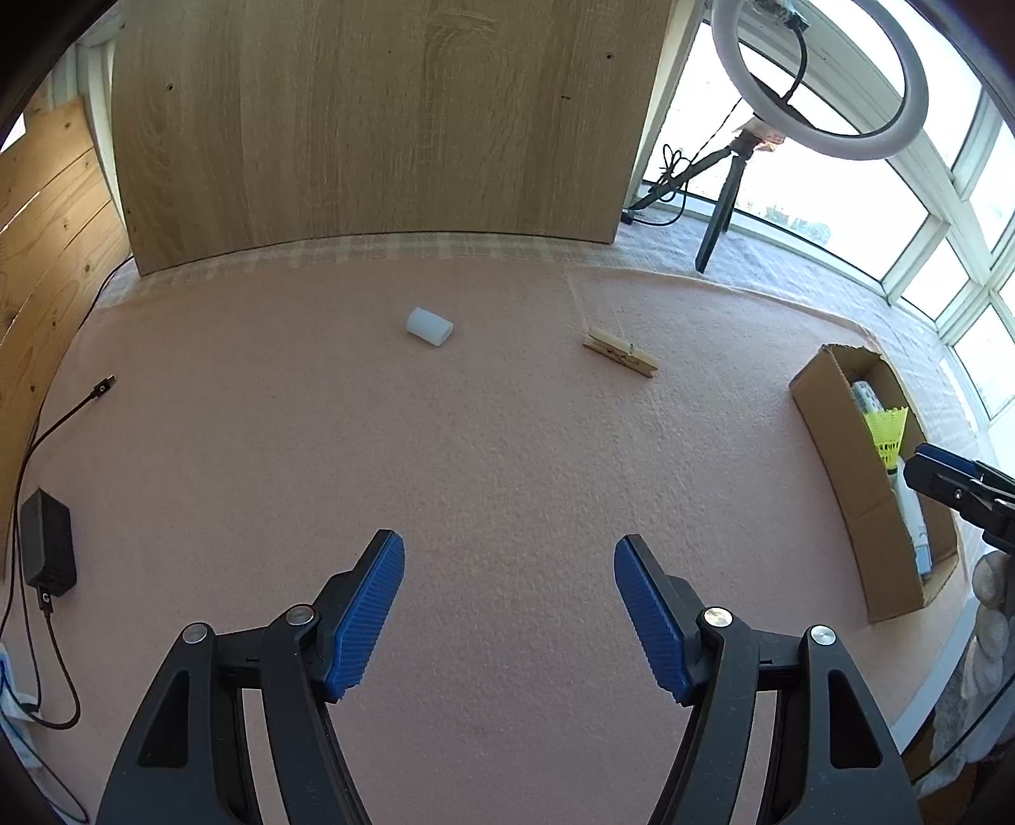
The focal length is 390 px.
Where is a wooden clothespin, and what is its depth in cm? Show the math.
Location: (620, 353)
Edges: (586, 333), (658, 369)
Size in pixels = sqrt((658 - 586)**2 + (369 - 333)**2) = 80 px
Physical size ~ 6.1 cm
Distance from the camera = focal length * physical size / size in pixels = 390 * 6.1 / 80 = 29.7 cm
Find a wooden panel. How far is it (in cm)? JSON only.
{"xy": [381, 121], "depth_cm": 24.6}
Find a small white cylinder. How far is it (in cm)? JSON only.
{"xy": [430, 327], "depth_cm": 26.2}
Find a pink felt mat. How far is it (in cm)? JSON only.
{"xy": [508, 457], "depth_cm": 23.2}
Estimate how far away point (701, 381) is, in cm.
29.4
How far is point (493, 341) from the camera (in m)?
0.278
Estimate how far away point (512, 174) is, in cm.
31.0
